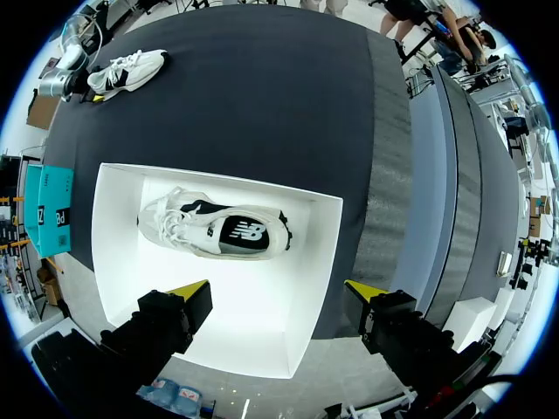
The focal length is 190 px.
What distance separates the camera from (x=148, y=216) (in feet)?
0.894

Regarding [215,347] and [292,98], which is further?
[292,98]

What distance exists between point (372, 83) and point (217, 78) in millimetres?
387

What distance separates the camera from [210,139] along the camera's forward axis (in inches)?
13.11

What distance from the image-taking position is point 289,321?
0.341m

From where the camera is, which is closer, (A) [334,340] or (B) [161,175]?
(B) [161,175]

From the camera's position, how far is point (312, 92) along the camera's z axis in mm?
338

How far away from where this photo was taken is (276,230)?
242mm

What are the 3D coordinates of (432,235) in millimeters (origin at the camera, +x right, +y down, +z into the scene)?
(518, 72, 454)

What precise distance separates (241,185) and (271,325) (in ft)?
0.998

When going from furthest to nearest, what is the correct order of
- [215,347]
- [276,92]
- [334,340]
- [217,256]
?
[334,340], [276,92], [215,347], [217,256]

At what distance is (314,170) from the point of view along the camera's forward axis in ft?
1.136

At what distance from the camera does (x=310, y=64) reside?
333mm

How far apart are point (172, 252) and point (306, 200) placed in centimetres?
29.5

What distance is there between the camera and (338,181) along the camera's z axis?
1.147 feet

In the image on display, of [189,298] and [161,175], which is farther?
[161,175]

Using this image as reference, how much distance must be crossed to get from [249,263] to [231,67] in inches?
17.55

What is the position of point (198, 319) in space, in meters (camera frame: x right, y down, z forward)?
(-0.042, 0.056, 0.080)

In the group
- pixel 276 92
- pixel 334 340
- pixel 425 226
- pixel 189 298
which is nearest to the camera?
pixel 189 298

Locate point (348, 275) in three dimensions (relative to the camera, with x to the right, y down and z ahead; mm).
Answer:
(153, 133, 363)

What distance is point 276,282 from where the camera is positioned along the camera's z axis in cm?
35.1

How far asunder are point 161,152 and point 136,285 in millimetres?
318

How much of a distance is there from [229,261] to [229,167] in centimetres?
18.3
